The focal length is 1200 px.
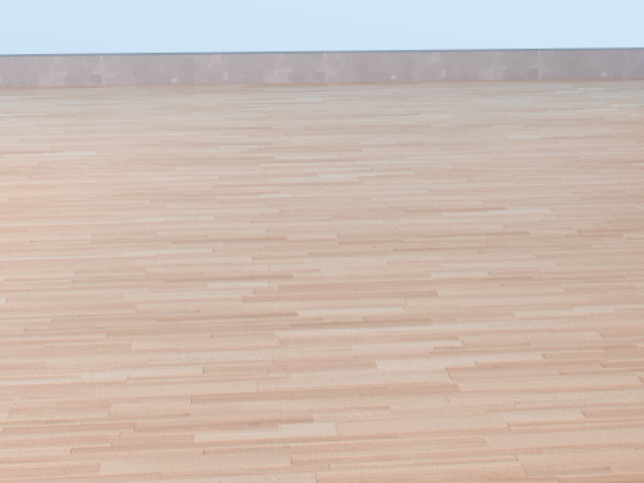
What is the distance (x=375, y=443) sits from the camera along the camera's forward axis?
1794 mm

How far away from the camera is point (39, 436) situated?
1.85m

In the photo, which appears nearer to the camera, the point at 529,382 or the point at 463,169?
the point at 529,382

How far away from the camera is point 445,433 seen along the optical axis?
71.7 inches

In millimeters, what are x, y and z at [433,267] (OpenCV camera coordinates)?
(253, 58, 2707)

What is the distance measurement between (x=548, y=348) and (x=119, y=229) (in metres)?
1.31

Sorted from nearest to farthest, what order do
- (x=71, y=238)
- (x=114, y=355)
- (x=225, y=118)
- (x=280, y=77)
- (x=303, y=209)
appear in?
(x=114, y=355) < (x=71, y=238) < (x=303, y=209) < (x=225, y=118) < (x=280, y=77)

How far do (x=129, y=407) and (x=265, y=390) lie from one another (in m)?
0.23

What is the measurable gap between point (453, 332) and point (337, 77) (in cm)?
369

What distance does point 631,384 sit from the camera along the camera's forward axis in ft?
6.56

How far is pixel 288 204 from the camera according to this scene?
3321mm

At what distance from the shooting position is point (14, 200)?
341cm

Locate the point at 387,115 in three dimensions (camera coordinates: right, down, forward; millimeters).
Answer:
(264, -504, 4822)

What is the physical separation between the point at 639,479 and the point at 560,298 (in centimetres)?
84

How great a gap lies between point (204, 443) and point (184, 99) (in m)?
3.63

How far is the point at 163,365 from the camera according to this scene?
83.8 inches

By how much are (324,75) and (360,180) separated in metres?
2.29

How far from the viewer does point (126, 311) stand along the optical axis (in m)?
2.43

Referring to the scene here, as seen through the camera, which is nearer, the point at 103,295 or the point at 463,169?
the point at 103,295

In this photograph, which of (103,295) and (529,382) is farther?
(103,295)

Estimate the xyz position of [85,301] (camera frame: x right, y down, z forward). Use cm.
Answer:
(-49, 12, 250)

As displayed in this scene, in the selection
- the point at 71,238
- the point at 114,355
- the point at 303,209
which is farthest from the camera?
the point at 303,209

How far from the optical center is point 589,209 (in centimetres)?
323
